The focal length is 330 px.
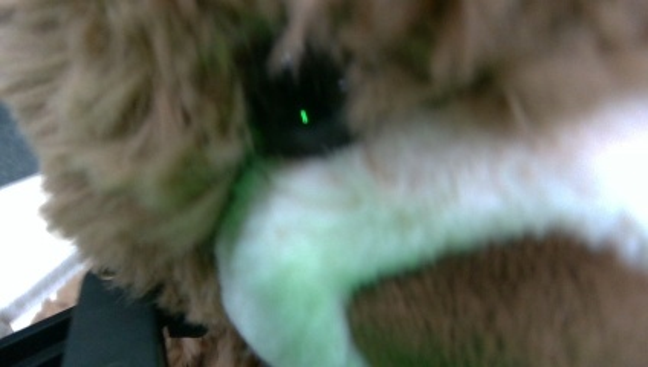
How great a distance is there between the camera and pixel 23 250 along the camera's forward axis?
29.4 centimetres

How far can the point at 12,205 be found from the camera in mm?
315
